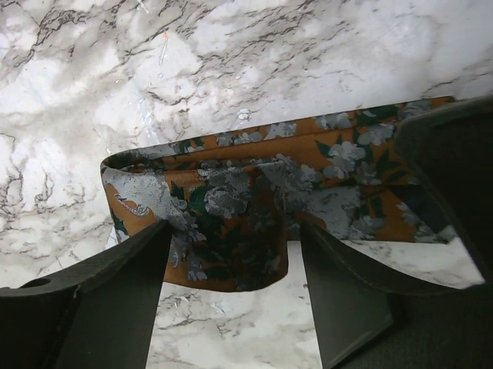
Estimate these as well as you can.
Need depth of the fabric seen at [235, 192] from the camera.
It's about 12.9cm away.
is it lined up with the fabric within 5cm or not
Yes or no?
Yes
